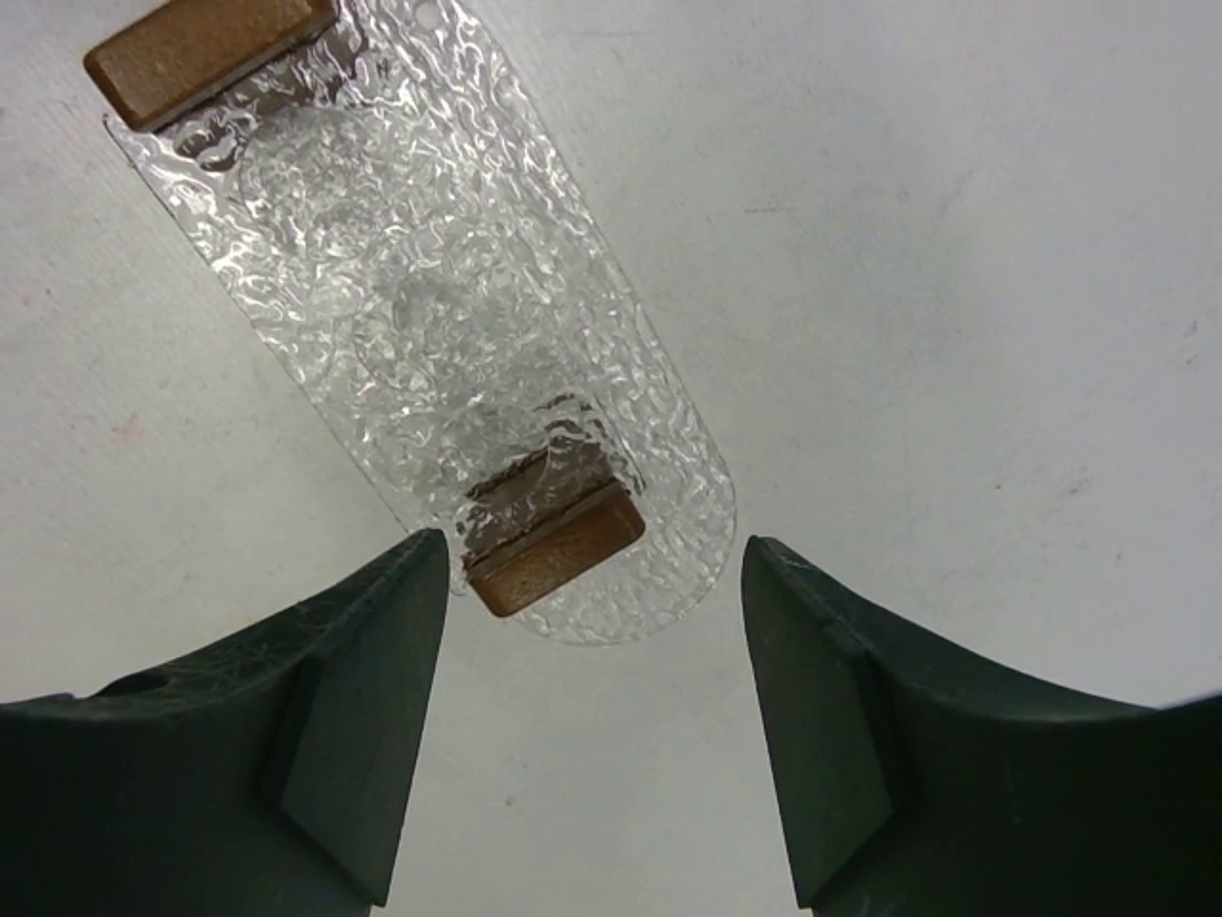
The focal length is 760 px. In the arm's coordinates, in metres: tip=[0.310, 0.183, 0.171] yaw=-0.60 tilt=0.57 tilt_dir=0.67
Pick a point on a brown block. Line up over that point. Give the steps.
Brown block: at (207, 52)
Spot straight below the gripper: (523, 371)
Offset right in the picture ≈ -0.081 m
Offset up in the picture ≈ 0.101 m
Picture right, in the arm's axes = (cos(yaw), sin(yaw)) = (cos(-0.60), sin(-0.60)) = (0.825, -0.565)
Picture up, in the arm's axes = (-sin(yaw), cos(yaw)) = (0.565, 0.825)
Move = offset right × picture right + offset up × picture up = -0.081 × (0.825, -0.565) + 0.101 × (0.565, 0.825) = (-0.010, 0.129) m
New position = tip + move = (0.310, 0.183) + (-0.010, 0.129) = (0.300, 0.312) m
Distance to move = √((-0.010)² + 0.129²) = 0.129 m
Lined up before moving (within 0.02 m)? 0.129 ≥ 0.02, so no
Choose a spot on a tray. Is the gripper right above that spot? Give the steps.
Tray: at (411, 287)
Spot straight below the gripper: (523, 371)
Offset right in the picture ≈ -0.042 m
Offset up in the picture ≈ 0.034 m
Picture right, in the arm's axes = (cos(yaw), sin(yaw)) = (cos(-0.60), sin(-0.60)) = (0.825, -0.565)
Picture up, in the arm's axes = (-sin(yaw), cos(yaw)) = (0.565, 0.825)
Move = offset right × picture right + offset up × picture up = -0.042 × (0.825, -0.565) + 0.034 × (0.565, 0.825) = (-0.015, 0.052) m
New position = tip + move = (0.310, 0.183) + (-0.015, 0.052) = (0.295, 0.235) m
Distance to move = √((-0.015)² + 0.052²) = 0.054 m
Lined up (within 0.02 m)? 0.054 ≥ 0.02, so no
